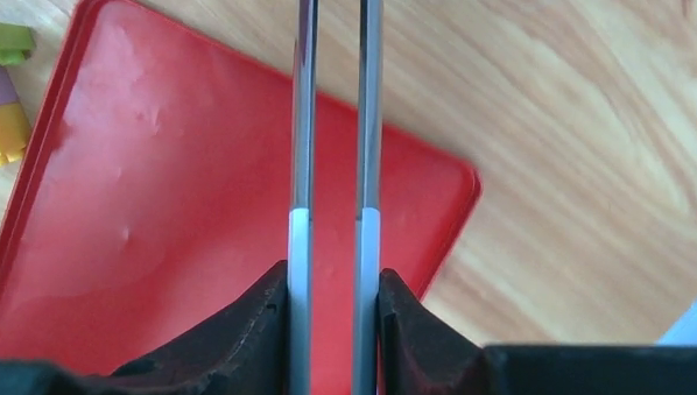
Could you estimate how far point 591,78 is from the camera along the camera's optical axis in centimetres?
25.4

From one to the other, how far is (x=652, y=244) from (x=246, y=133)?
0.769 ft

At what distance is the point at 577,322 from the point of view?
0.955 ft

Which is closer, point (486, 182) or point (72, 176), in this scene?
point (72, 176)

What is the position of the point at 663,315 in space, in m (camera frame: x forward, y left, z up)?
(0.297, -0.192, -0.072)

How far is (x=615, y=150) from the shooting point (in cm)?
26.5

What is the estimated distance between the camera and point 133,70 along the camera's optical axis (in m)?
0.227

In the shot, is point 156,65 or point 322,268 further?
point 322,268

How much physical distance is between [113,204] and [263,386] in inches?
7.00

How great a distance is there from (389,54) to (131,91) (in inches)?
4.73

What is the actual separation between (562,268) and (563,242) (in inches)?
0.62

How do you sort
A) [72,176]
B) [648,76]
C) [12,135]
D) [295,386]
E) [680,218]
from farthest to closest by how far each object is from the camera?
1. [680,218]
2. [648,76]
3. [72,176]
4. [12,135]
5. [295,386]

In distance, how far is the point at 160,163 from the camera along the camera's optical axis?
0.239m

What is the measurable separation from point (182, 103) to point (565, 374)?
0.743ft

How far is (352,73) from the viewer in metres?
0.239

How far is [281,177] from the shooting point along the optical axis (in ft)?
0.813

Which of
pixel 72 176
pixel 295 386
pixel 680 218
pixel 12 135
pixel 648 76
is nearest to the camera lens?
pixel 295 386

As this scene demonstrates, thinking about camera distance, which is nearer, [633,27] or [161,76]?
[161,76]

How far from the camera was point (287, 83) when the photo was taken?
237 mm

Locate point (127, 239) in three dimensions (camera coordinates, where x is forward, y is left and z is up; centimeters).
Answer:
(24.6, 10.8, -2.1)

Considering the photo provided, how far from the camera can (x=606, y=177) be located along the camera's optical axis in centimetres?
26.9

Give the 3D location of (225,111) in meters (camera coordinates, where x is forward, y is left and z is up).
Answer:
(0.236, 0.057, 0.040)

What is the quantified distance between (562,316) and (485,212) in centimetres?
8.4
